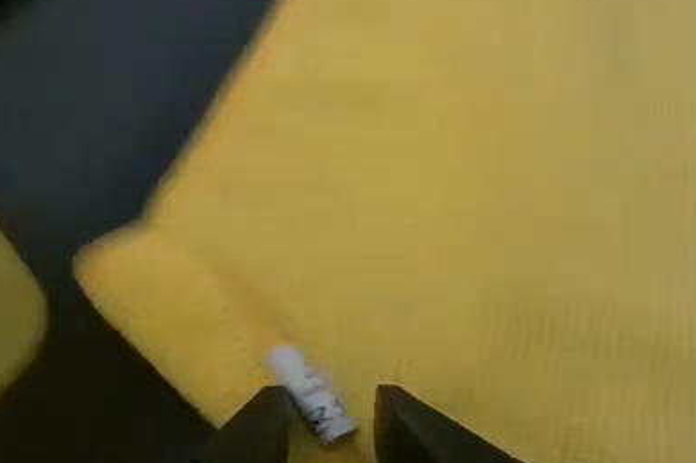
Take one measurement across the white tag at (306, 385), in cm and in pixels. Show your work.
Actual size ~ 2.4 cm
Endpoints: (278, 346), (343, 436)
Size in the image = sqrt((343 - 278)**2 + (436 - 346)**2) = 111 px
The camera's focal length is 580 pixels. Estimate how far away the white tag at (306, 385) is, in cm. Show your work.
Distance from the camera = focal length * actual size / size in the image = 580 * 2.4 / 111 = 12.5 cm
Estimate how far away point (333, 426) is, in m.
0.114
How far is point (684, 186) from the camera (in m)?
0.127
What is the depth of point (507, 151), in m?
0.142
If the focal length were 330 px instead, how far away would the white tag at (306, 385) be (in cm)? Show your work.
Distance from the camera = focal length * actual size / size in the image = 330 * 2.4 / 111 = 7.1 cm
